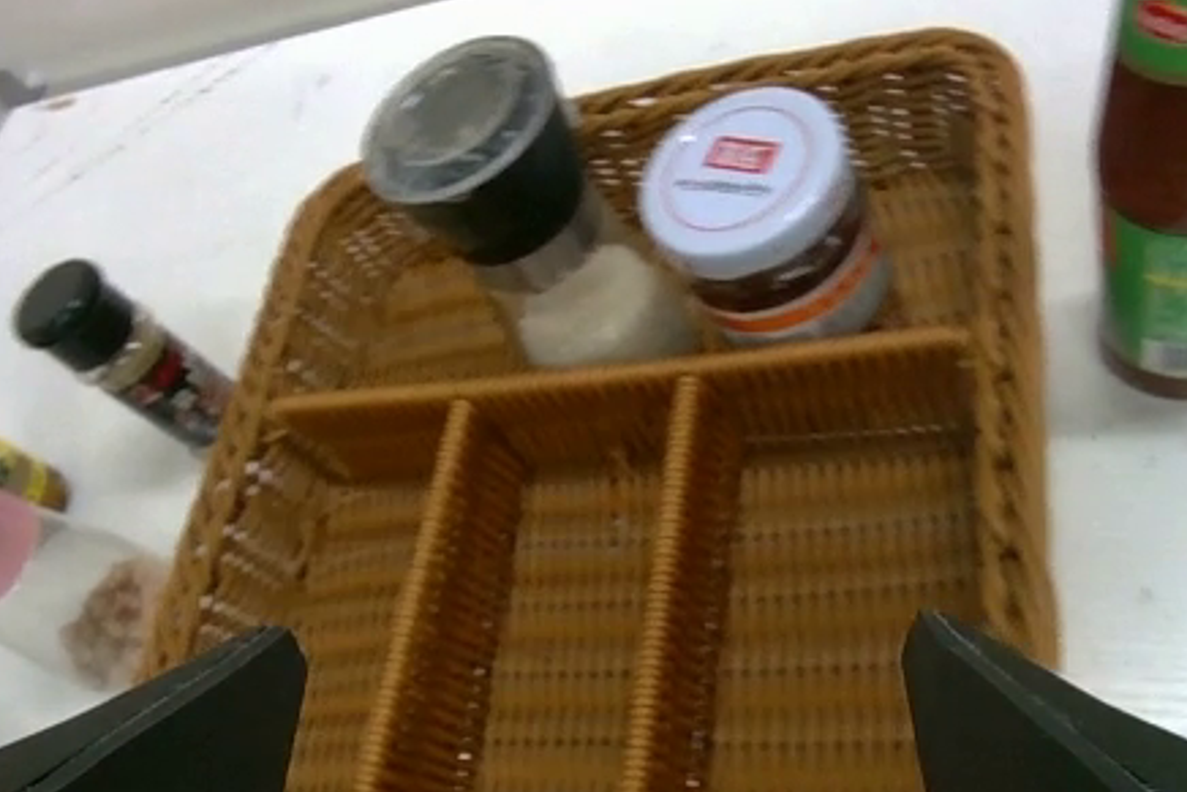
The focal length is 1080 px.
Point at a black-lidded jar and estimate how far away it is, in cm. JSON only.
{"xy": [72, 317], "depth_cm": 40.7}
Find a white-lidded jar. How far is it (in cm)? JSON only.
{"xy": [750, 197], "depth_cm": 30.0}
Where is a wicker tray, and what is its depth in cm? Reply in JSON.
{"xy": [543, 714], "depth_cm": 36.1}
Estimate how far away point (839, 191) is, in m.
0.296
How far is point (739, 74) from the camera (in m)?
0.387
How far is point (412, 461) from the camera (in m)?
0.417
